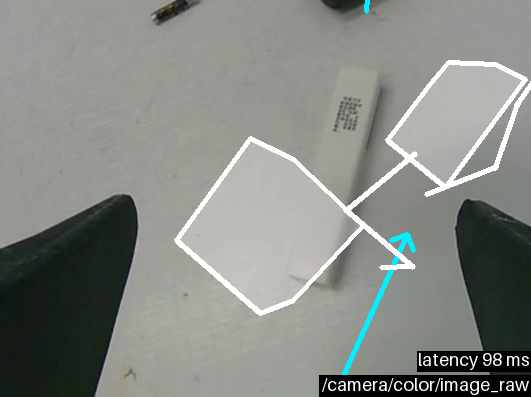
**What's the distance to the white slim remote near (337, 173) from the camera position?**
Maybe 34.9 centimeters.

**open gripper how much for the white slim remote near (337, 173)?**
That'd be about 2.9 centimeters.

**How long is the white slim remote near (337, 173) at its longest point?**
Probably 15.0 centimeters.

